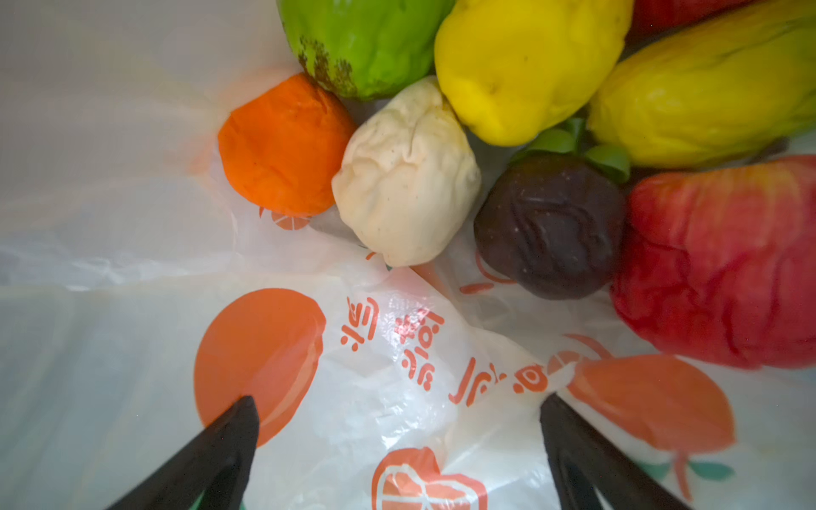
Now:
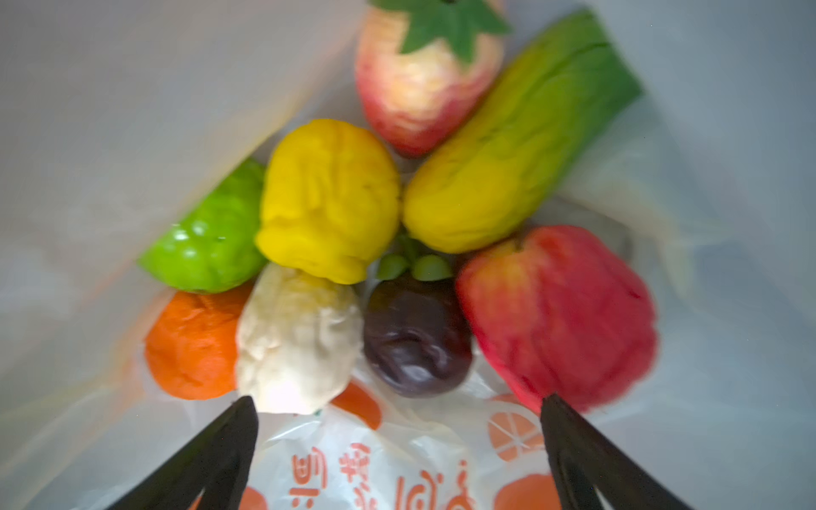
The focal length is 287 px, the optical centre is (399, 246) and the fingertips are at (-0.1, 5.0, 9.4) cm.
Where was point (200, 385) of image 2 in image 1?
[287, 186]
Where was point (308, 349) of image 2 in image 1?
[448, 184]
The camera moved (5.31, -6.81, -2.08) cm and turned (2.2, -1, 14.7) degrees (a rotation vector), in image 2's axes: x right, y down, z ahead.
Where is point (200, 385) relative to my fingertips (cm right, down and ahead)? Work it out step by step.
In image 1: (287, 186)
Lens distortion: small, but non-square pixels can throw off triangulation
Depth: about 16.0 cm
Right of the camera: about -11.1 cm
Down from the camera: about 7.3 cm
Offset = (right, down, depth) - fingertips = (-11.1, 7.3, 16.0) - (-0.1, 5.0, 9.4) = (-11.0, 2.3, 6.6) cm
Would the fingertips close on that exact spot? no
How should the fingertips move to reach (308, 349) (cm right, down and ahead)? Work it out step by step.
In image 1: (448, 184)
Lens distortion: small
With the camera's turn undone = (448, 184) rotated by (-2.2, 1, -14.7) degrees = (437, 184)
Shift in y = 184 - 349 = -165 px
Pixels from centre = 184 - 246 = -62 px
Depth = (focal length * move down - pixels from centre * move ahead) / shift = (287 * (-6.81) - (-62) * (-2.08)) / (-165) = (-1954.47 - 128.96) / (-165) = -2083.43 / (-165) = 12.6 cm
Right of the camera: about -4.0 cm
Down from the camera: about 4.3 cm
Offset = (right, down, depth) - fingertips = (-4.0, 4.3, 12.6) - (-0.1, 5.0, 9.4) = (-3.9, -0.7, 3.2) cm
Would the fingertips close on that exact spot? no
